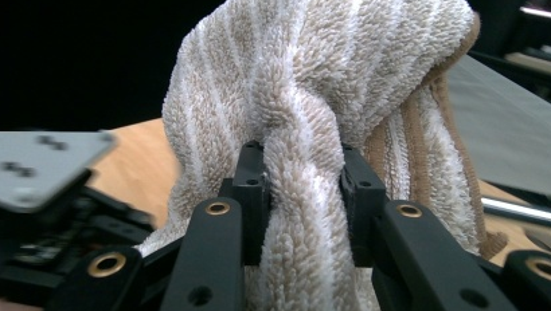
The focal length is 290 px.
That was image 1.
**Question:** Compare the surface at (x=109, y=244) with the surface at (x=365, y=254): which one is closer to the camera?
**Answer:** The surface at (x=365, y=254)

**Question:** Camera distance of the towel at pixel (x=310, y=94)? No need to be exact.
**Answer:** 87 millimeters

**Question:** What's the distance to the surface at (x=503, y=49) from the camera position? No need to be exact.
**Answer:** 1273 millimeters

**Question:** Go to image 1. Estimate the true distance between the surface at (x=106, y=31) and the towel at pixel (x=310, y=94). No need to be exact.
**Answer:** 1003 millimeters

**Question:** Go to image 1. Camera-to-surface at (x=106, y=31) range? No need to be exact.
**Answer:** 867 millimeters

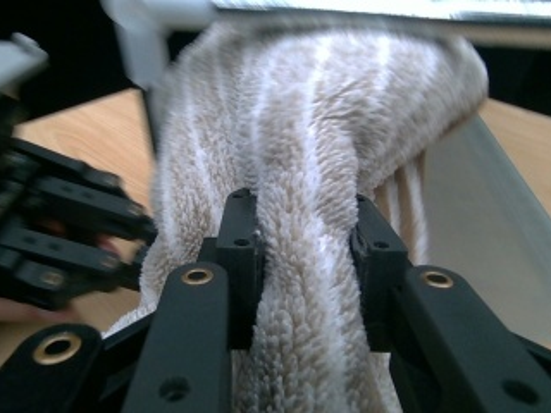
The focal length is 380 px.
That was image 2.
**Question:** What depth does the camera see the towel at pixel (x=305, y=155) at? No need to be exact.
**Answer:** 88 millimeters

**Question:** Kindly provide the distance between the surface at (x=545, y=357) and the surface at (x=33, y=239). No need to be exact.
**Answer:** 173 millimeters

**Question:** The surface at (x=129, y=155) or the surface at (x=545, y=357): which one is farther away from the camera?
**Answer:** The surface at (x=129, y=155)

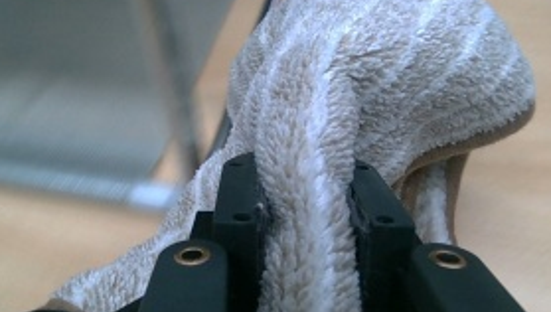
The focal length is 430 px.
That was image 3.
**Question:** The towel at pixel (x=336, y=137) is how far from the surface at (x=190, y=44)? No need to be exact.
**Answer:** 180 millimeters

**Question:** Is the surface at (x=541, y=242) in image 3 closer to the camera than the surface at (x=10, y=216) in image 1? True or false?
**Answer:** False

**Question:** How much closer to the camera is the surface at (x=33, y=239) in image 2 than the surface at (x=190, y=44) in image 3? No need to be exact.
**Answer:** 96 millimeters

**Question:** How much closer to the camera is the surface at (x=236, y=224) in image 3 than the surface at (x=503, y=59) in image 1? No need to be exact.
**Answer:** 902 millimeters

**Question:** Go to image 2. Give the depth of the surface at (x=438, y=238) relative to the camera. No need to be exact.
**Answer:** 306 millimeters

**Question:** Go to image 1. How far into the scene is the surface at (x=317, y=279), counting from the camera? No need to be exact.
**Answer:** 69 millimeters

